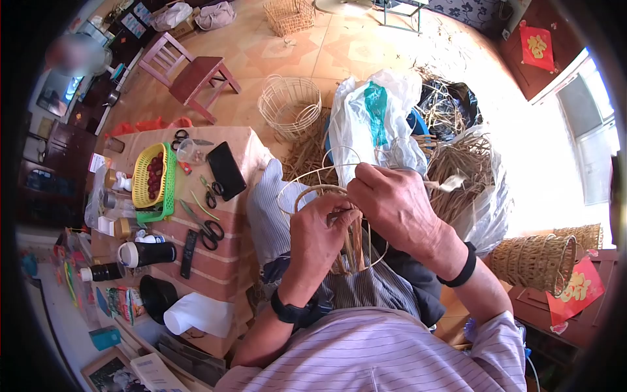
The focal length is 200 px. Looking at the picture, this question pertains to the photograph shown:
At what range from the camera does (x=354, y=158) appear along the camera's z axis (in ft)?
2.158

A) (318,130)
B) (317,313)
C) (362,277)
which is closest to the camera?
(317,313)

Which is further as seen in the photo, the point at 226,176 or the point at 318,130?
the point at 318,130

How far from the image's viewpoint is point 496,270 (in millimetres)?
648

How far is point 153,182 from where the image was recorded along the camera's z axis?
1.689ft

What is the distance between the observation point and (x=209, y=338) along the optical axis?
448 mm

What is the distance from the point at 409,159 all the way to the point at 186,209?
80.8 centimetres

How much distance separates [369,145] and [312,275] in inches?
23.64

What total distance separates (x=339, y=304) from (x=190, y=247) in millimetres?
428

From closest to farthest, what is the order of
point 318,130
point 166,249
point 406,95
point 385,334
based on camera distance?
point 385,334 → point 166,249 → point 406,95 → point 318,130

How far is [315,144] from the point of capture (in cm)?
92.7

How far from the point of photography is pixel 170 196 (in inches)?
19.14

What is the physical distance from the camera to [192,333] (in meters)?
0.447

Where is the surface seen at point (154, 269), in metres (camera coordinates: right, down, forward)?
(-0.562, 0.237, 0.483)

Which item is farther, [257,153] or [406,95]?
[406,95]

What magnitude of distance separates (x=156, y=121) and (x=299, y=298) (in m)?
1.171

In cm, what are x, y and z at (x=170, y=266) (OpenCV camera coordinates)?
(-47.4, 21.1, 48.8)

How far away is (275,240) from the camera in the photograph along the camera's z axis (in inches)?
16.69

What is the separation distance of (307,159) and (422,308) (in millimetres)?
764

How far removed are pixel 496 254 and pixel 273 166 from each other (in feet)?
3.783

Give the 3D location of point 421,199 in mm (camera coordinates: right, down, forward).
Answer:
(124, -1, 218)

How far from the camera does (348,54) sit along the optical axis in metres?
0.989
